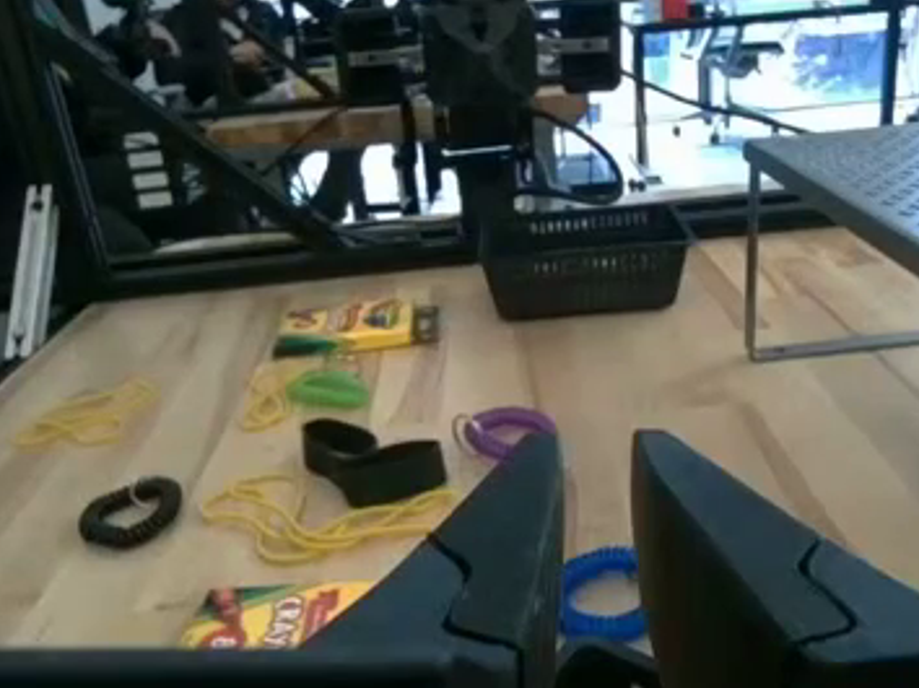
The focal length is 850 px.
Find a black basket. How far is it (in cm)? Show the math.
Position in the image: (582, 260)
Edge pixels: (486, 270), (683, 254)
Apparent size = sqrt((683 - 486)^2 + (270 - 254)^2) = 198 px
True size ≈ 13.8 cm
Depth = focal length * true size / apparent size = 850 * 13.8 / 198 = 59.2 cm
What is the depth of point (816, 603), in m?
0.064
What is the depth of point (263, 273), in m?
0.743
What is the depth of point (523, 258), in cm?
59.6
